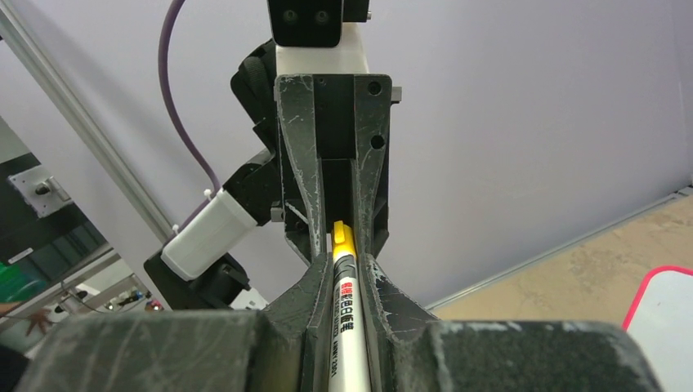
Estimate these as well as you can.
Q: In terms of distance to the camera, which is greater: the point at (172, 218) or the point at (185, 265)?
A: The point at (172, 218)
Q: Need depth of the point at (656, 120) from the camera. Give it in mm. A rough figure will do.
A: 711 mm
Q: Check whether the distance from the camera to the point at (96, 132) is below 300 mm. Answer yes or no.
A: No
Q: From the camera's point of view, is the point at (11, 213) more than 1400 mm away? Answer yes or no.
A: No
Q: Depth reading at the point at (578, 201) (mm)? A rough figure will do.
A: 764 mm
